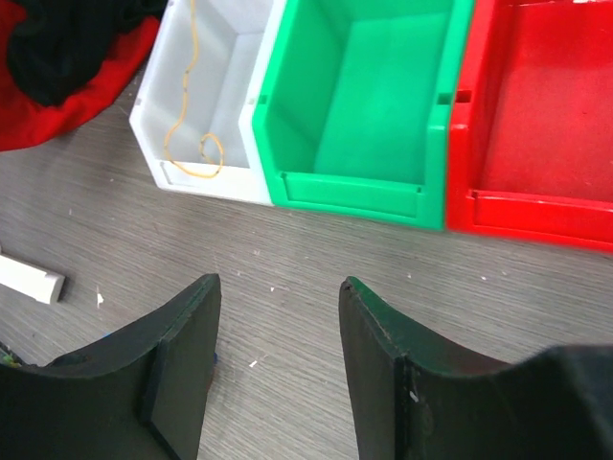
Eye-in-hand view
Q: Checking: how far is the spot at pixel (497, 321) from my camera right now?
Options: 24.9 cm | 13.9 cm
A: 24.9 cm
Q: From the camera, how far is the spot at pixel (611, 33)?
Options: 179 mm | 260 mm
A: 260 mm
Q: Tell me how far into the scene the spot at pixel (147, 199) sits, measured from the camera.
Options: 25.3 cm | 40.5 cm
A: 40.5 cm
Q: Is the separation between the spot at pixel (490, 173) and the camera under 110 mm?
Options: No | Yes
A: No
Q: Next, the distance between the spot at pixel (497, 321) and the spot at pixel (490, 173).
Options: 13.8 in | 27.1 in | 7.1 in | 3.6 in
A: 3.6 in
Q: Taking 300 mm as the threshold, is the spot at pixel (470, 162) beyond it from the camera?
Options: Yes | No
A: No
